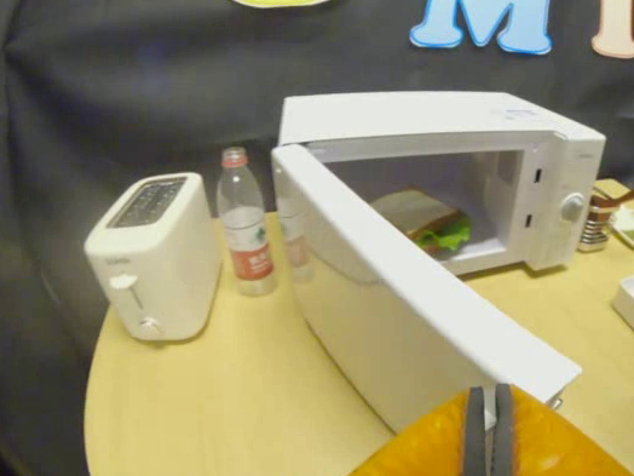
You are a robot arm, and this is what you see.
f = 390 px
Let me know the depth of the wooden table seen at (222, 417).
41.7cm
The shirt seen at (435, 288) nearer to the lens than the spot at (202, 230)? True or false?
no shirt in view
How far does the spot at (457, 141) sit from the white microwave seen at (548, 150)?
14.6cm
Give the pixel coordinates of the sandwich.
(428, 219)
Give me the range from the camera to the spot at (457, 58).
70.2cm
